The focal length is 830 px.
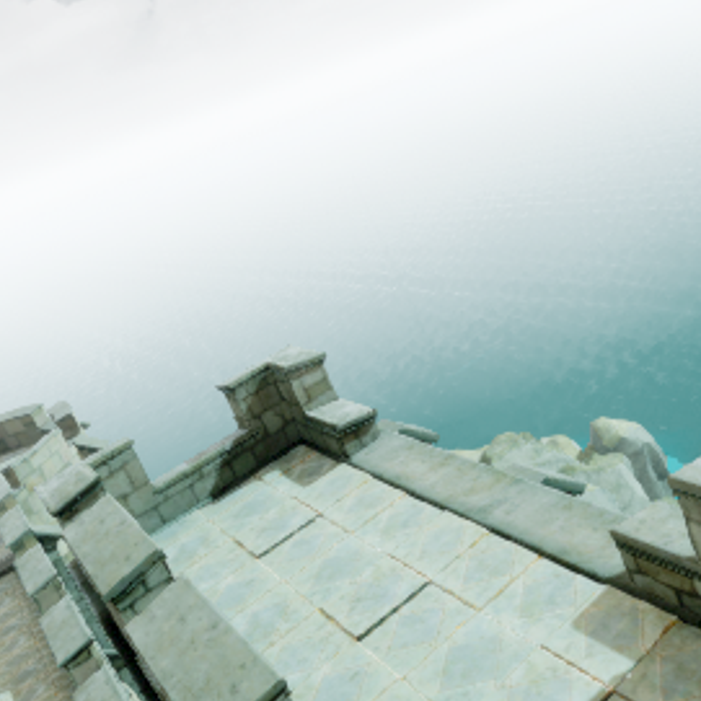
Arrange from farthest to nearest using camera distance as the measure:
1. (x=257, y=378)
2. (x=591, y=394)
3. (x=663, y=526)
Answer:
(x=591, y=394)
(x=257, y=378)
(x=663, y=526)

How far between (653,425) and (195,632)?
181ft

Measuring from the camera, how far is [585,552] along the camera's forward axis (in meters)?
7.93

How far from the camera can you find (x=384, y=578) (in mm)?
9120

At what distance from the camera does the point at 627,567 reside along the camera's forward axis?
7.22m

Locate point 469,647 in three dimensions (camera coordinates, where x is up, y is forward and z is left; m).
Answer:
(-2.60, 7.61, -1.13)

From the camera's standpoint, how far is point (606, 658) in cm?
672

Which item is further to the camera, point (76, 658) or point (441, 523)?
point (76, 658)

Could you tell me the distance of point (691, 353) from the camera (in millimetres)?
67691

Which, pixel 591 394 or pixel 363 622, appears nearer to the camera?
pixel 363 622

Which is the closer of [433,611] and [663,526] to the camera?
[663,526]

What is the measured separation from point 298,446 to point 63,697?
9.79 m

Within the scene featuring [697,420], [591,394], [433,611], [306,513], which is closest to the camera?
[433,611]

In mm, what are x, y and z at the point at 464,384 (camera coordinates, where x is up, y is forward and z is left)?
(-3063, 79576, -11460)

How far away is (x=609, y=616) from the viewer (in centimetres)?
710

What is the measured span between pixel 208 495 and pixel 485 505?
16.2 ft

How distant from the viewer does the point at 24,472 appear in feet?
99.7

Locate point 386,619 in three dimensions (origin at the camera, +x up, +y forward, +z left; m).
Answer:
(-2.60, 8.54, -0.45)

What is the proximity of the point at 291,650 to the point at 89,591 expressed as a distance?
405cm

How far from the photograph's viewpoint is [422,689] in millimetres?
7434

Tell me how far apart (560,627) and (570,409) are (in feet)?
212

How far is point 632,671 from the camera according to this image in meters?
6.51

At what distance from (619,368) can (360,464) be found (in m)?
63.3
